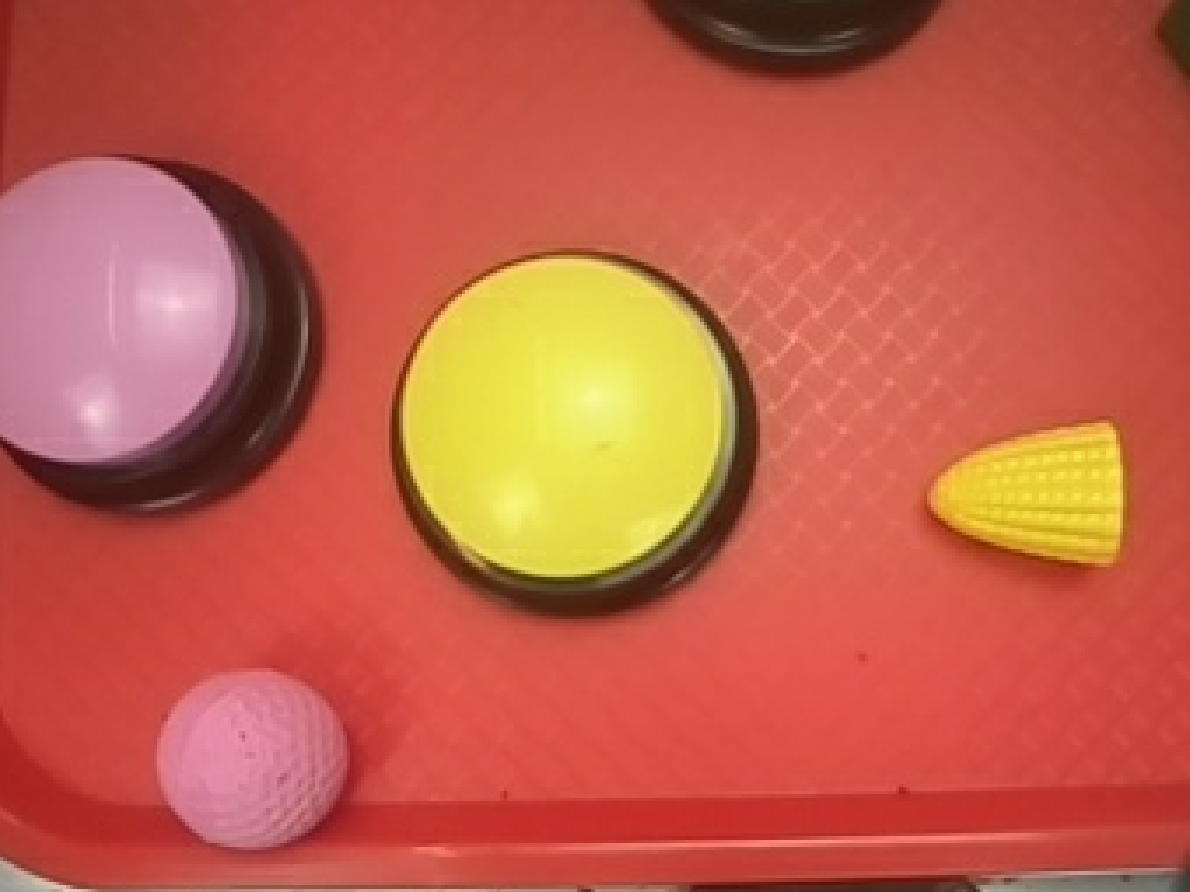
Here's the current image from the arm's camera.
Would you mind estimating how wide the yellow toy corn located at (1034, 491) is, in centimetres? 2.9 centimetres
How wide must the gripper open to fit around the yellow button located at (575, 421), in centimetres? 8.0 centimetres
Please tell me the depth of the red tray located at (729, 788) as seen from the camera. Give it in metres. 0.286 metres
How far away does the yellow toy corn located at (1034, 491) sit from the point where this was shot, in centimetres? 26.6 centimetres
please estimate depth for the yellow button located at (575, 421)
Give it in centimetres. 25.3 centimetres
